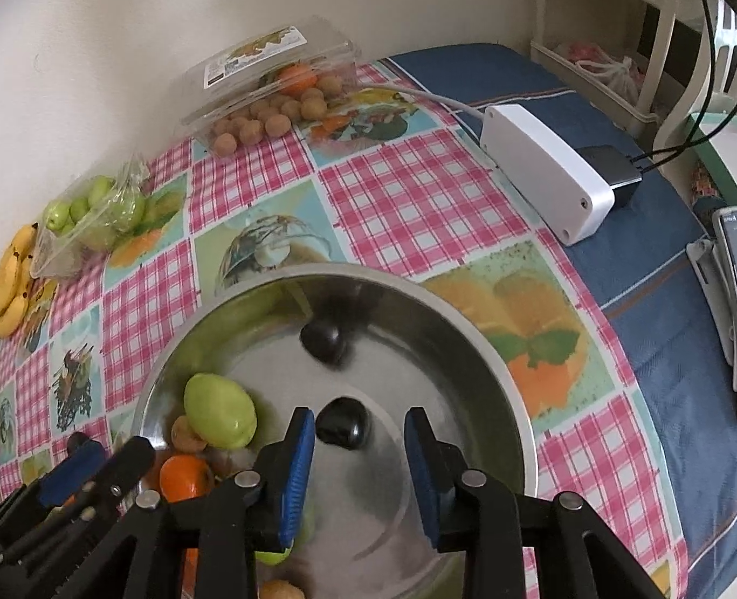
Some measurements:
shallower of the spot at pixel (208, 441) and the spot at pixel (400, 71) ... The spot at pixel (208, 441)
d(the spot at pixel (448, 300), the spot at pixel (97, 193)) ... 0.405 metres
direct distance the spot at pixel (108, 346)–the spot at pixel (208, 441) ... 0.167 metres
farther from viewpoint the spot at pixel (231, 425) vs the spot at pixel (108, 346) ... The spot at pixel (108, 346)
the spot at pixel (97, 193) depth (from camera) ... 0.285 metres
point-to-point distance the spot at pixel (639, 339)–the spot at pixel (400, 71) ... 0.360 metres
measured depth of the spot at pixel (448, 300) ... 0.194 metres
